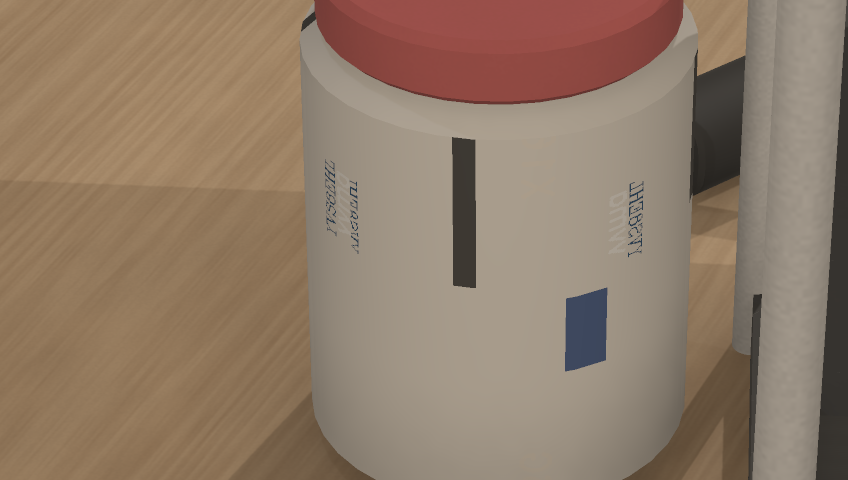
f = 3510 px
Question: Is point (x=354, y=8) or point (x=64, y=57) the nearer one?
Answer: point (x=354, y=8)

Question: what is distance between point (x=844, y=465) and point (x=64, y=57)
[cm]
Answer: 48.2

Question: From where this photo was taken, how far away is point (x=748, y=458)? [cm]
Answer: 77.7

